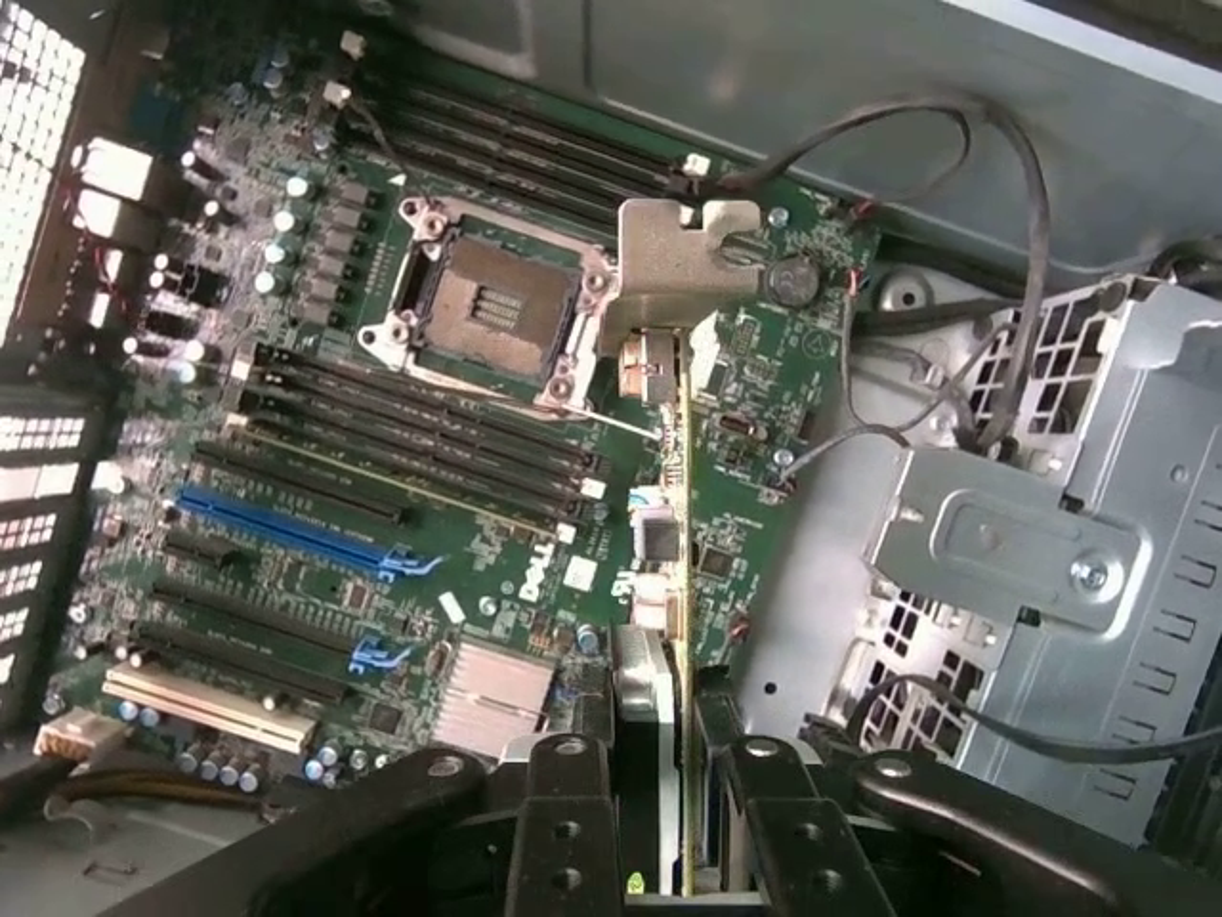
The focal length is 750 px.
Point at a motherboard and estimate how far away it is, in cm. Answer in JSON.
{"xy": [396, 488], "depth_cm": 31.7}
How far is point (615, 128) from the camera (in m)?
0.310
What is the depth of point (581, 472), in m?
0.315
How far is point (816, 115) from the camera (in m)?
0.260
